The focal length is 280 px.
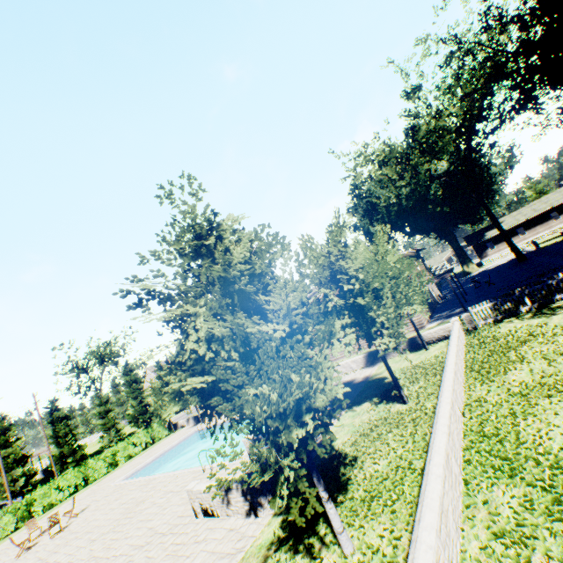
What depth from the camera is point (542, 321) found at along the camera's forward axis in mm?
12734

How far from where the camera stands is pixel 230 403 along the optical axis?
17.8 feet

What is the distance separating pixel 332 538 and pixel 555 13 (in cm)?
2582

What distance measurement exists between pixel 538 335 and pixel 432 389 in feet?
16.2

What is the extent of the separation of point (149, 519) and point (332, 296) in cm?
1214

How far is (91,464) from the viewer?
26.0 meters

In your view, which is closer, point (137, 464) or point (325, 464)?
point (325, 464)

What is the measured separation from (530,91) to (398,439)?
86.9ft

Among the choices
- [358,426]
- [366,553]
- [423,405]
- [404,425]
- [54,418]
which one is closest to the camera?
[366,553]

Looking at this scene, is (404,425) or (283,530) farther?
(404,425)

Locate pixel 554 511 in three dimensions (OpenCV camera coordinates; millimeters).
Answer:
(4442, 3741, 4578)

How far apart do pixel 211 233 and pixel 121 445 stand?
104 ft

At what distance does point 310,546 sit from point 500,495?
4053 millimetres

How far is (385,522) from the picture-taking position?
5.96 metres

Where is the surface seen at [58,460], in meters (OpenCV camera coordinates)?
(-29.83, 23.95, 37.66)

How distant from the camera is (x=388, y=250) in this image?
1752 centimetres

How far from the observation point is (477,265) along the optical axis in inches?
2479

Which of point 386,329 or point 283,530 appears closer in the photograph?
point 283,530

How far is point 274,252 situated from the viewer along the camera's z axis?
662cm

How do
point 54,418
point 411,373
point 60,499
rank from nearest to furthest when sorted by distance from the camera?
point 411,373
point 60,499
point 54,418

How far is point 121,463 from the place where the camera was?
27766mm

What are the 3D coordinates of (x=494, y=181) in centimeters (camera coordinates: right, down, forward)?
(3405, -1594, 4494)

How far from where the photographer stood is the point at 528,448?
602 centimetres
